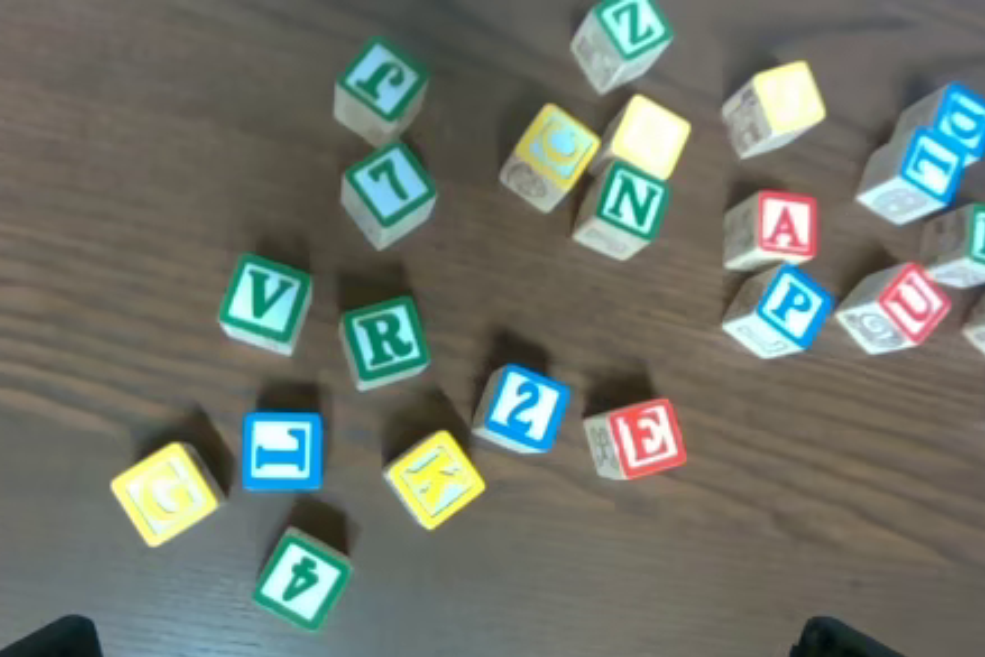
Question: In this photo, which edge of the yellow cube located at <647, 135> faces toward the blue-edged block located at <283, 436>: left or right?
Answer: left

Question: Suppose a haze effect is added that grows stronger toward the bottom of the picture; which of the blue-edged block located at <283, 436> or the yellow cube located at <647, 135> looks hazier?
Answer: the blue-edged block

